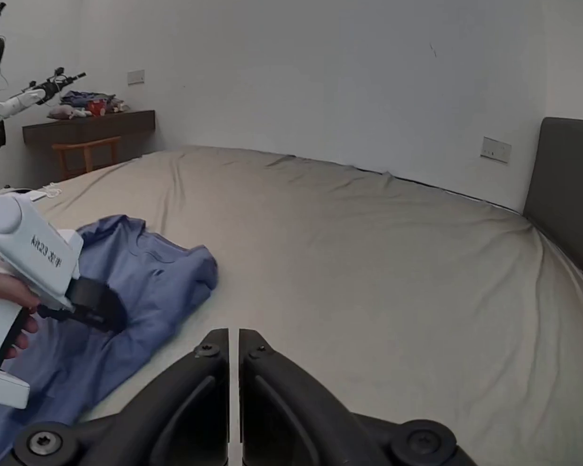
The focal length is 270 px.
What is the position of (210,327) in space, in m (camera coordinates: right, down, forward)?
(-0.102, 0.125, 0.322)

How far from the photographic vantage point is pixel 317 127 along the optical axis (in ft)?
4.114

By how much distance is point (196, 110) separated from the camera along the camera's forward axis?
1.382m

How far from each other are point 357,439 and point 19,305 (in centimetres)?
28.2

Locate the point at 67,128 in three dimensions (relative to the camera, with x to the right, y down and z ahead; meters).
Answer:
(-1.162, -0.561, 0.986)

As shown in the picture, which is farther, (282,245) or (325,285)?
(282,245)

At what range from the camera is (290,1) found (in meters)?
1.000

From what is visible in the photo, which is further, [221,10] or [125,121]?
[125,121]

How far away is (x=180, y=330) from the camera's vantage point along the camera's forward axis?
1.009 ft

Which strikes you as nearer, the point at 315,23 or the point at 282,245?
the point at 282,245

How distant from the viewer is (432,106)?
1061 millimetres

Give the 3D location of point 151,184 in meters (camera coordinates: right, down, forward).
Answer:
(-0.455, -0.160, 0.780)

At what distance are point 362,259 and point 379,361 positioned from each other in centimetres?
24.4

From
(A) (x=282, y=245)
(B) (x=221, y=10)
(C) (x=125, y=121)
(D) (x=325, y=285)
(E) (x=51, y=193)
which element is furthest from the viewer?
(C) (x=125, y=121)

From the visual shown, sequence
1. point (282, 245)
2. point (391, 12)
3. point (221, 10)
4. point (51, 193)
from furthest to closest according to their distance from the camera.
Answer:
point (221, 10) > point (391, 12) > point (51, 193) > point (282, 245)

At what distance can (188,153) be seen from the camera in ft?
4.166

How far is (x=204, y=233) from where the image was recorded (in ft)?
1.777

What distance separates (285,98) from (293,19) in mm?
423

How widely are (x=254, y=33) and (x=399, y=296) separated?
136.1cm

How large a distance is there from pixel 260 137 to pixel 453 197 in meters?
0.997

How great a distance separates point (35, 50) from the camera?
3.249ft

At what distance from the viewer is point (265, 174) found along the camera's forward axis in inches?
39.61

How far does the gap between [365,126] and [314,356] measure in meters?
1.144
